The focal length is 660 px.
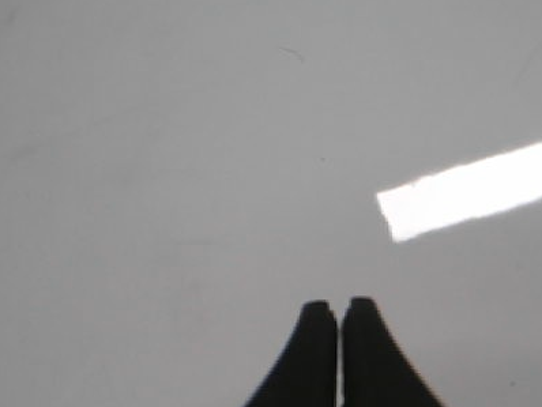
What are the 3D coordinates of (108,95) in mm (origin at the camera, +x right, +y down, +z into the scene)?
(-81, -54, 341)

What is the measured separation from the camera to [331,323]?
0.336ft

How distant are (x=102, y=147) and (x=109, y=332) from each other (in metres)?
0.091

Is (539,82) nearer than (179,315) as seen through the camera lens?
Yes

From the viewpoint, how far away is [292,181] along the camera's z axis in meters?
0.274

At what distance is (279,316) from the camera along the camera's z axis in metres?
0.256

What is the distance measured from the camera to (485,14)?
0.853 ft

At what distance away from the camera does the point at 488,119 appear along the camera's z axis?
0.244 metres

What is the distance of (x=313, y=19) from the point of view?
0.984 feet

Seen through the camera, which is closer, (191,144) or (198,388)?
(198,388)

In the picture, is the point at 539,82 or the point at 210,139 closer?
the point at 539,82

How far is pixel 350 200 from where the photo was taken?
0.259 metres

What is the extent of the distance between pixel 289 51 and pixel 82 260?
0.131 meters

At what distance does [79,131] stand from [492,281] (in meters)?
0.215

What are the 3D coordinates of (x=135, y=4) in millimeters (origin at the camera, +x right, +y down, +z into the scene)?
(-71, -105, 356)

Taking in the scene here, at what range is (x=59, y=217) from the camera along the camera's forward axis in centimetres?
32.5

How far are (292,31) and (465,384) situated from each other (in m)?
0.172

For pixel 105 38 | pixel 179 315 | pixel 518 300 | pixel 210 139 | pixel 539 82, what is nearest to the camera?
pixel 518 300

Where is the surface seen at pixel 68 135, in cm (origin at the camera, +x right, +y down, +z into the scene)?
(-10.0, -3.4, 34.3)

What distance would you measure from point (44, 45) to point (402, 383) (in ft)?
1.122

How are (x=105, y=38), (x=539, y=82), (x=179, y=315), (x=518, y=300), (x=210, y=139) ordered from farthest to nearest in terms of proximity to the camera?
(x=105, y=38) → (x=210, y=139) → (x=179, y=315) → (x=539, y=82) → (x=518, y=300)

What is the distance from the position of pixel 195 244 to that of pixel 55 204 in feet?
0.278

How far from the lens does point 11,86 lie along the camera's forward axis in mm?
376
